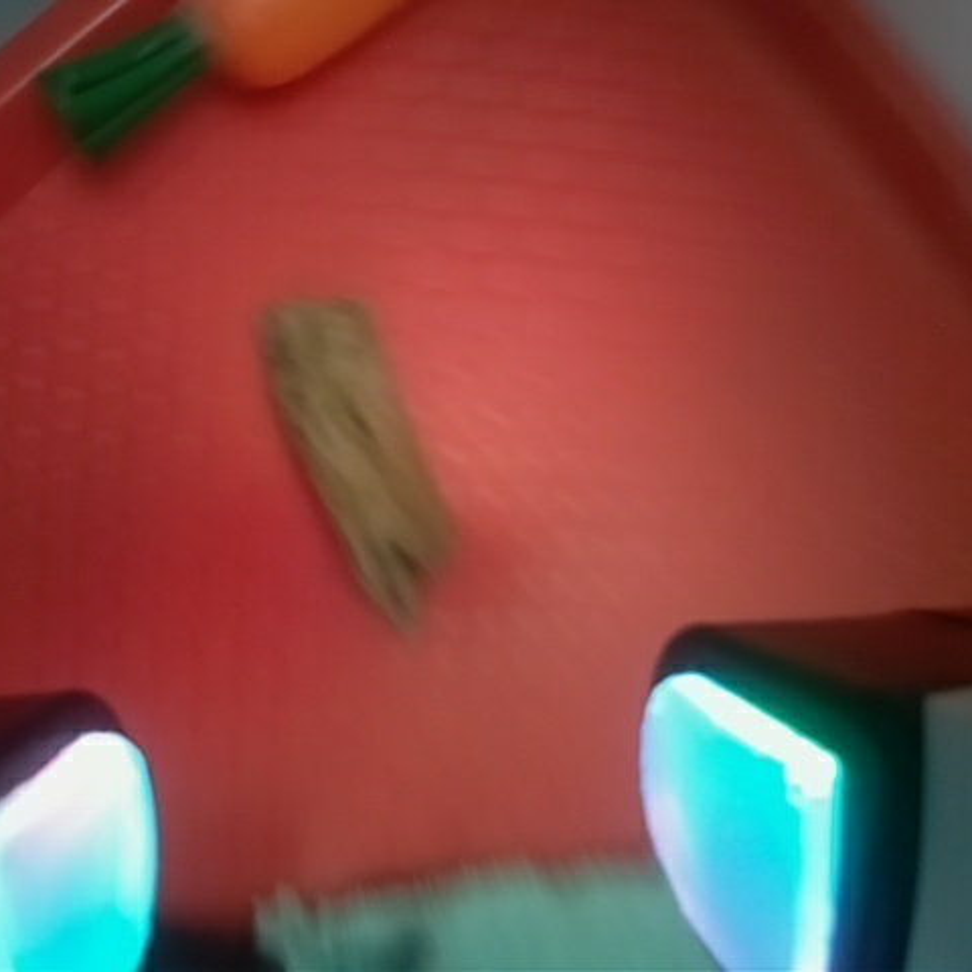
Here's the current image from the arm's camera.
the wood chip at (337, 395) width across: 0.8 in
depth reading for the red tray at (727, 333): 5.5 in
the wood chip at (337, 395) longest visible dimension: 2.4 in
